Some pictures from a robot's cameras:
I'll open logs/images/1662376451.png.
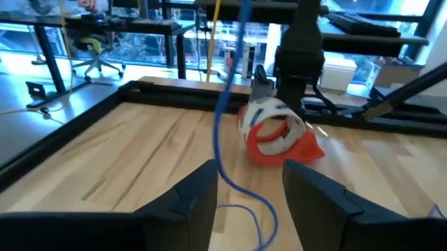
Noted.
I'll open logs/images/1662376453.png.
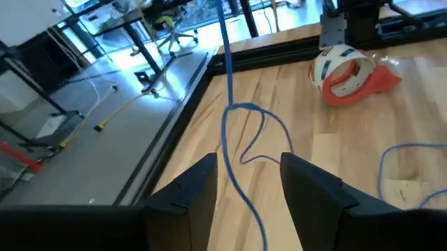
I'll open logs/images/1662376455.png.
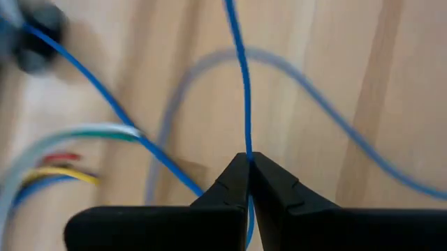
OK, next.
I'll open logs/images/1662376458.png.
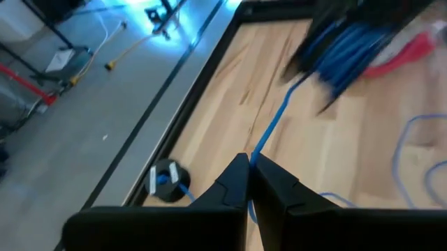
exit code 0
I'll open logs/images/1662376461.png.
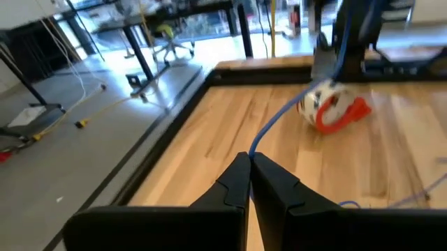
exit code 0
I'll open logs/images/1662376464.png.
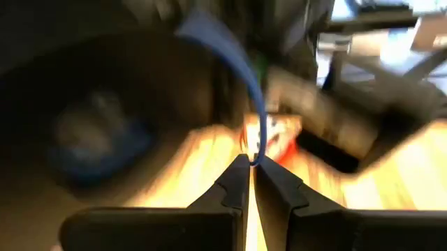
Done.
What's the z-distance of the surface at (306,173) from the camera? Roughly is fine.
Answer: Approx. 408 millimetres.
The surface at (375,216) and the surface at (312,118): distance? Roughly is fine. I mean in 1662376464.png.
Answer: Approx. 68 millimetres.
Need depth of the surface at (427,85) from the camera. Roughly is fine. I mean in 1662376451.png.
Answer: Approx. 390 millimetres.
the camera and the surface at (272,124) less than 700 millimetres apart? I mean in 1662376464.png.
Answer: Yep.
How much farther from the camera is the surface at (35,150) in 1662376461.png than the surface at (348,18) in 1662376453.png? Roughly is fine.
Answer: 1789 millimetres.
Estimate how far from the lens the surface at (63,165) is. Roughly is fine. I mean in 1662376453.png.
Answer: Approx. 2265 millimetres.
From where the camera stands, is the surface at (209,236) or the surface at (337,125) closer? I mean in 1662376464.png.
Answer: The surface at (209,236).
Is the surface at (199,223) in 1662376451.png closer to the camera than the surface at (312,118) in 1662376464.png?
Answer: Yep.
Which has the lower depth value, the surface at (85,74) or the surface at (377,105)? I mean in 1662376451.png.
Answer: The surface at (377,105).
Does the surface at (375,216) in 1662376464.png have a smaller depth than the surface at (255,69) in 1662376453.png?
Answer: Yep.
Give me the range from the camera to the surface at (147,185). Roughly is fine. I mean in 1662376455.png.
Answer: Approx. 155 millimetres.
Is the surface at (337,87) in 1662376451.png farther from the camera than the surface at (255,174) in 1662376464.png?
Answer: Yep.
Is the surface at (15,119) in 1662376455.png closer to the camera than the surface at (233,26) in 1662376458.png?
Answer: Yep.
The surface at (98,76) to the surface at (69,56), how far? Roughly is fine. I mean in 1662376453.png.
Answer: Approx. 570 millimetres.
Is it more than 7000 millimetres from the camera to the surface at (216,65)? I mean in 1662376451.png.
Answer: Nope.
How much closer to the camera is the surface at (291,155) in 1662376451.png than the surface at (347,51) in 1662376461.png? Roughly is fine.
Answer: 157 millimetres.
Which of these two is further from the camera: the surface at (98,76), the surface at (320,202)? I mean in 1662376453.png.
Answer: The surface at (98,76).
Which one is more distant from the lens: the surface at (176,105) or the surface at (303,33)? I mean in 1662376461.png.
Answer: The surface at (303,33).
